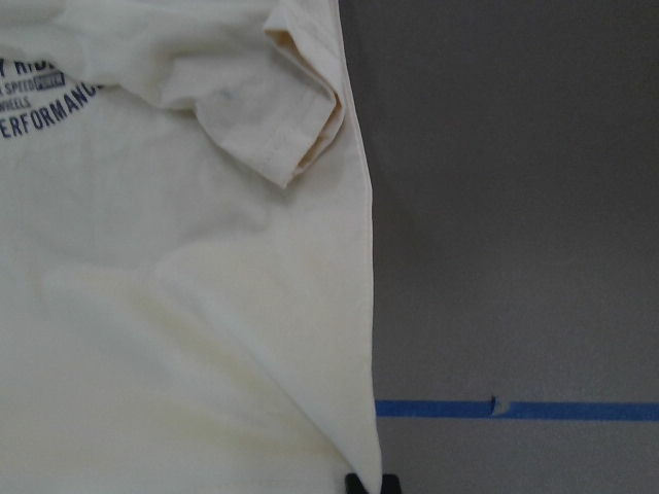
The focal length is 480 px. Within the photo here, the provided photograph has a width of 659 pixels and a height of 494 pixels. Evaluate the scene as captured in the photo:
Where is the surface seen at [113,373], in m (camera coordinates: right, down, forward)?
(-0.120, 0.071, 0.264)

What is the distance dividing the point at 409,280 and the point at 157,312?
13.6 cm

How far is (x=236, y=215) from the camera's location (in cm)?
25.2

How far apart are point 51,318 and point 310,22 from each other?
219mm

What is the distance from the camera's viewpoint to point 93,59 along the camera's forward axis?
0.25m

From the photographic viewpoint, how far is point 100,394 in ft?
0.87

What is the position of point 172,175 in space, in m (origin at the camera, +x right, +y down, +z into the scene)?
(-0.086, -0.038, 0.259)

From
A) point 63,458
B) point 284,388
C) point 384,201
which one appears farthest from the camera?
point 63,458

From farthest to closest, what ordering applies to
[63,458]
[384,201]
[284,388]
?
[63,458] > [384,201] > [284,388]

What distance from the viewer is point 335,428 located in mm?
182

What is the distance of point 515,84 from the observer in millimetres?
216

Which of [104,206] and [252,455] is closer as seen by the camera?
[252,455]

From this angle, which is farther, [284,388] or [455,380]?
[455,380]

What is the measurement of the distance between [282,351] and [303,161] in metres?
0.09

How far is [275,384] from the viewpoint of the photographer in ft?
0.72

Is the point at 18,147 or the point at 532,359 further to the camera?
the point at 18,147

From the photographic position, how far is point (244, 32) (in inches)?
8.99

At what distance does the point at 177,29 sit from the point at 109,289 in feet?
0.47

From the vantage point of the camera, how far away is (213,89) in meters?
0.24

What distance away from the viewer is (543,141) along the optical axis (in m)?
0.22

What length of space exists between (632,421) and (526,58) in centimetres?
19.1

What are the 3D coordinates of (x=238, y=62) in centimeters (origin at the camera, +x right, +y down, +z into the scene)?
(-4.5, -9.0, 23.3)

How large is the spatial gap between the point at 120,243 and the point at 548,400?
248 millimetres
